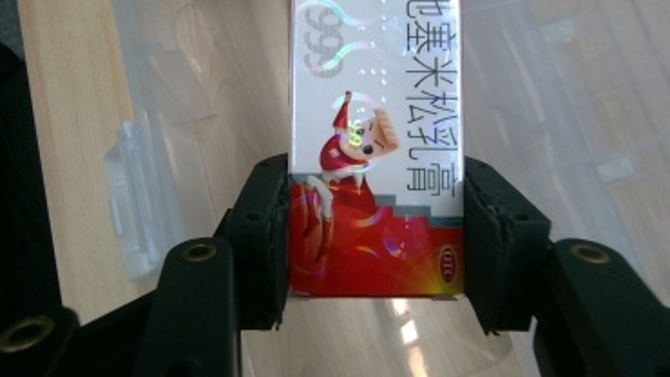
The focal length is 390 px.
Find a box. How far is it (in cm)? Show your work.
Location: (375, 164)
Edge pixels: (292, 119), (462, 119)
Span in the image = 462 - 292 = 170 px
Real span ≈ 4.0 cm
Depth = focal length · real span / span in the image = 390 · 4.0 / 170 = 9.2 cm
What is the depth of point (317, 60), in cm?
9.4
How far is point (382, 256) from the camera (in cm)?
9.0
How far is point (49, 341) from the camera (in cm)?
5.4
